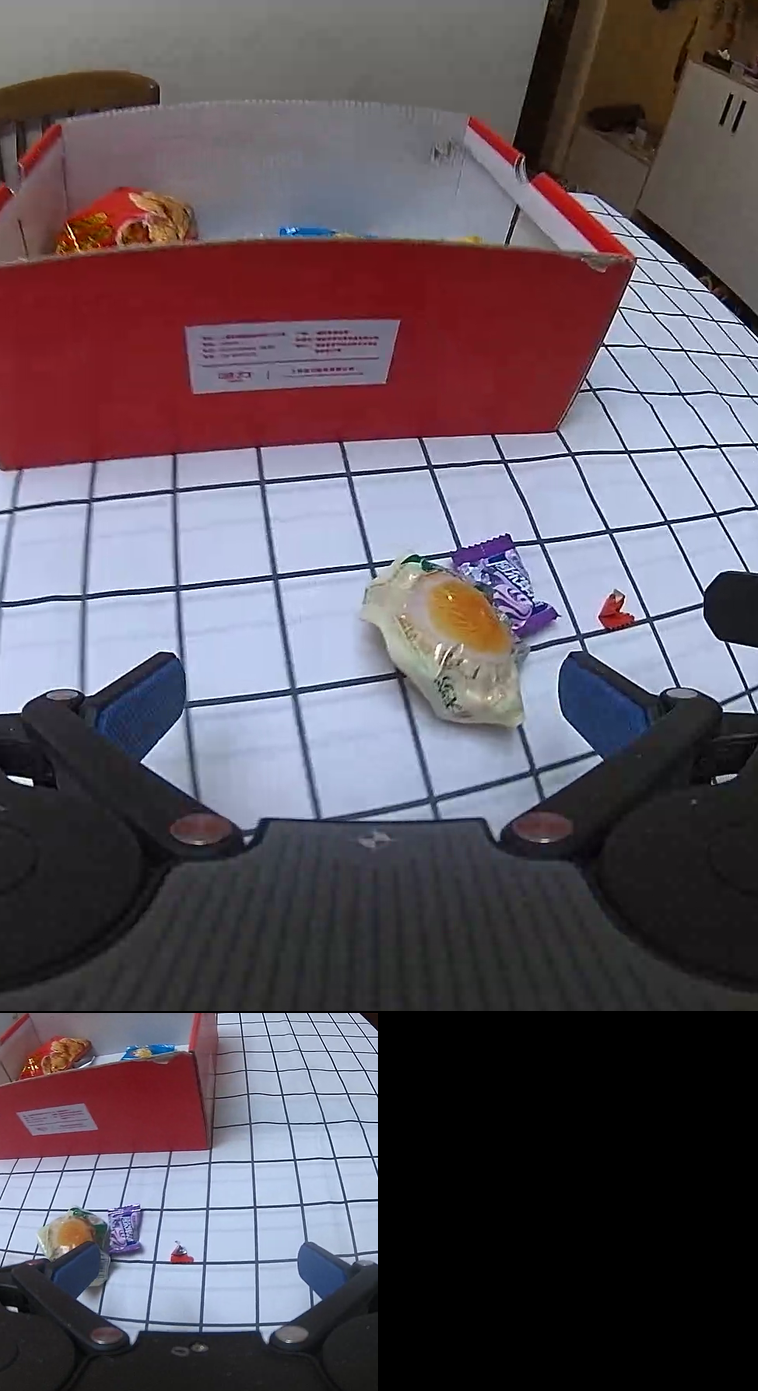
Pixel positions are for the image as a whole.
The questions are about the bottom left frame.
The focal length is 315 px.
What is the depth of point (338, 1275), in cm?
9.4
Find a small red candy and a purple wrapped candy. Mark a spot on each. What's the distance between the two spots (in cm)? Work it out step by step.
Small red candy: at (182, 1255), depth ~ 23.5 cm
Purple wrapped candy: at (123, 1229), depth ~ 24.6 cm
Difference in the image plane ~ 5.2 cm
Depth difference = 24.6 - 23.5 = 1.1 cm
Straight-line distance = sqrt(difference in the image plane**2 + depth difference**2) = sqrt(5.2**2 + 1.1**2) = 5.3 cm
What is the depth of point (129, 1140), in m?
0.29
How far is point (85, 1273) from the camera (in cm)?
11.1
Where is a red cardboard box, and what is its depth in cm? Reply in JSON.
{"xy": [105, 1107], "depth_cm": 25.8}
